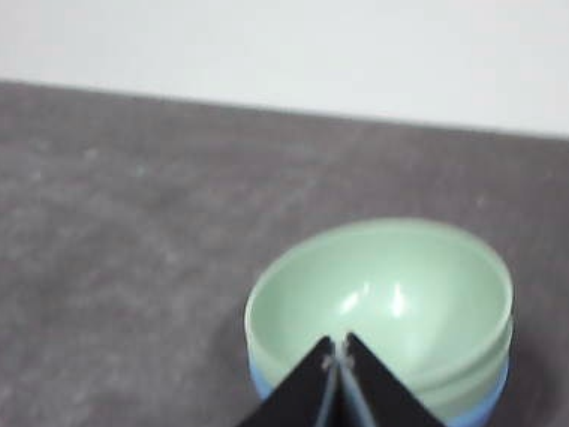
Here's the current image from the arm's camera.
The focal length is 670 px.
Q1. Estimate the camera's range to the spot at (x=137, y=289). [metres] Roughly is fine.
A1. 0.52 metres

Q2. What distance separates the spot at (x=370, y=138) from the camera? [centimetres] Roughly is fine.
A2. 76 centimetres

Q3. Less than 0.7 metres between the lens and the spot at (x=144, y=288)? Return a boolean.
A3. True

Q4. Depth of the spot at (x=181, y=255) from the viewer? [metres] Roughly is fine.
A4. 0.56 metres

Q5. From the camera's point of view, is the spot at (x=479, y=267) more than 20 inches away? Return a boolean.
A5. False

